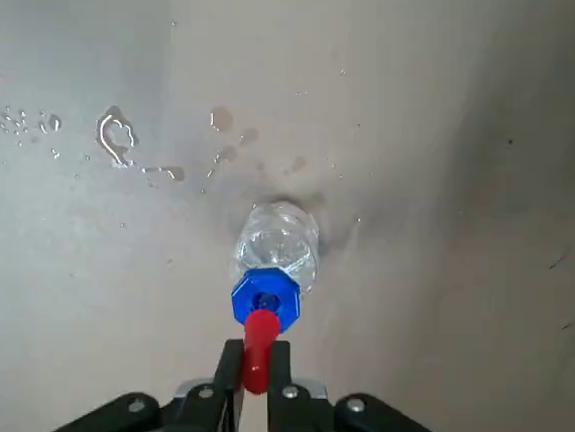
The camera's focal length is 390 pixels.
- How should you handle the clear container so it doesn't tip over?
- Gently, keeping it upright
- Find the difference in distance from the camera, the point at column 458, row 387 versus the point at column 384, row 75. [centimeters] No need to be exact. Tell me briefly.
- About 7 centimeters.
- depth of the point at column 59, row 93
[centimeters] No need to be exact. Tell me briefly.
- 28 centimeters, roughly.
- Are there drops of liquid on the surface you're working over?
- Yes, several drops
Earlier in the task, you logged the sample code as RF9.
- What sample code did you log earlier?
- RF9
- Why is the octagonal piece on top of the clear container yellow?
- The octagonal piece isn't yellow; it's blue.
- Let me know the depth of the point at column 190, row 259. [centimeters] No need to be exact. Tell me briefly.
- The depth is 31 centimeters.
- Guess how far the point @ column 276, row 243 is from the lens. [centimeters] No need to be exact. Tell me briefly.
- Somewhere near 24 centimeters.
